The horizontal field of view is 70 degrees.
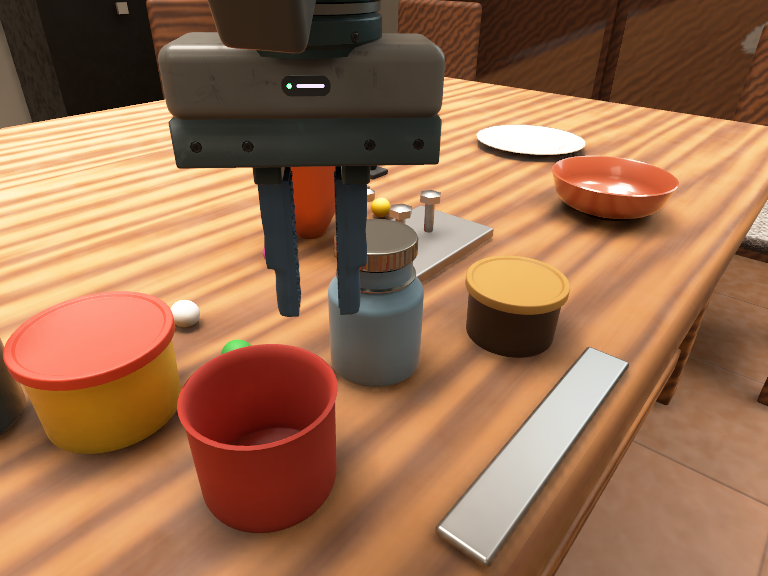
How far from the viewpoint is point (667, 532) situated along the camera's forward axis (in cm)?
122.6

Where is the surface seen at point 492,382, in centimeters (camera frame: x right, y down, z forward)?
(9.4, 8.2, 47.2)

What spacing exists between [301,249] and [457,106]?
0.855 m

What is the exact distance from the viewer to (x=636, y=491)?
132.1cm

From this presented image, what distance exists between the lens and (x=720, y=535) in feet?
4.008

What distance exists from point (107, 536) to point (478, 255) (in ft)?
1.587

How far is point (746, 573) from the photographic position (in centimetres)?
114.6

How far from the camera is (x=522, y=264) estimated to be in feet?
1.749

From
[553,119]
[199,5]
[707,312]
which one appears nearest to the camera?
[553,119]

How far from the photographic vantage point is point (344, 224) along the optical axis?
10.27 inches

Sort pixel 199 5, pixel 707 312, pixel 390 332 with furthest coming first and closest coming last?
pixel 199 5 > pixel 707 312 > pixel 390 332

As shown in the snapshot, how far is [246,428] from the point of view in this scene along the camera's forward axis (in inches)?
16.08

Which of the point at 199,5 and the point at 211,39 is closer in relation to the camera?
the point at 211,39

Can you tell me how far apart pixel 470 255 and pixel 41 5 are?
2739mm

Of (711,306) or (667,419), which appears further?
(711,306)

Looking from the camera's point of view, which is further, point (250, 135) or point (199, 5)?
point (199, 5)

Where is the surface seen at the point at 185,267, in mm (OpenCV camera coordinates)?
(-232, -24, 639)

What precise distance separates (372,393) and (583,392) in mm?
174

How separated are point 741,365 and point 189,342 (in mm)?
1818

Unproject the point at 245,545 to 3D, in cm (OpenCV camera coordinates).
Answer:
(-8.5, 15.9, 33.7)

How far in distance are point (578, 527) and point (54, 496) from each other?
94.0 cm

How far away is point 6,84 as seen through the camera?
2.888 meters

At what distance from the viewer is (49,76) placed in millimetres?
2666
